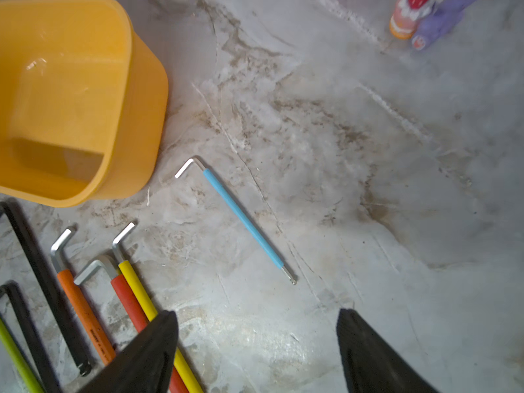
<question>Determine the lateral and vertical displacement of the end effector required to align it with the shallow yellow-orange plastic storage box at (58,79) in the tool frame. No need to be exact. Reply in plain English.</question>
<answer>In the gripper frame, pointing the fingers straight at the shallow yellow-orange plastic storage box at (58,79) calls for a shift of 0.24 m to the left and 0.09 m up.</answer>
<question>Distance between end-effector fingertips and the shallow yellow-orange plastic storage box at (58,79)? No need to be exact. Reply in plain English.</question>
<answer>The separation between the fingertips and the shallow yellow-orange plastic storage box at (58,79) measures 0.35 m.</answer>
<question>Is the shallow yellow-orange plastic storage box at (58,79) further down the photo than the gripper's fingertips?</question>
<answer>No.</answer>
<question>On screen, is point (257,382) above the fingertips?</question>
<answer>No.</answer>
